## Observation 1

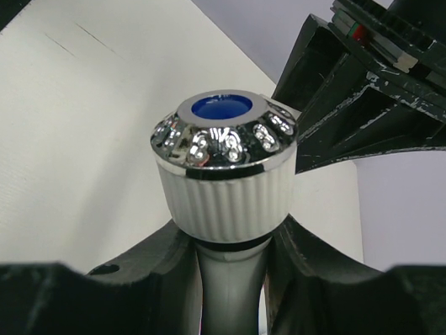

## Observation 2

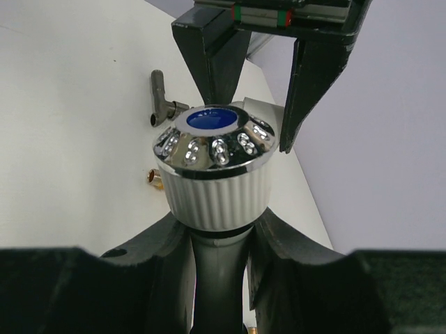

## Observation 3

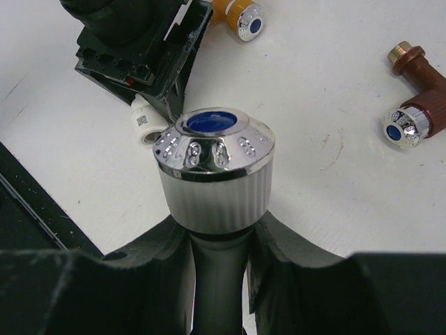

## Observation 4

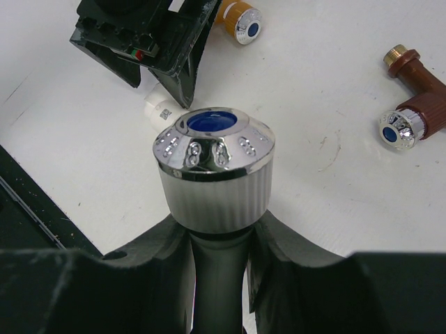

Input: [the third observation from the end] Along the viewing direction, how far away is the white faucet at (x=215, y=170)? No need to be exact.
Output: 7 cm
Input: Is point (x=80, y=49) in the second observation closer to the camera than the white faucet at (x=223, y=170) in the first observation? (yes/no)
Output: No
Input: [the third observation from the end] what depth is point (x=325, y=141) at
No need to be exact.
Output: 66 cm
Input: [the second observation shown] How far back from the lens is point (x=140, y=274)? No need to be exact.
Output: 4 cm
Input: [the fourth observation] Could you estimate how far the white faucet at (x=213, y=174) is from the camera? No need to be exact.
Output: 7 cm
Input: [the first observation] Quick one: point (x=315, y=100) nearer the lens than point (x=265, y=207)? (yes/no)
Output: No
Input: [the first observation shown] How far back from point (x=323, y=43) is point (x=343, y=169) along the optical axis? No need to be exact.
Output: 56 cm
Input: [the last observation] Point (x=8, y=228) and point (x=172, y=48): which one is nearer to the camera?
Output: Point (x=172, y=48)
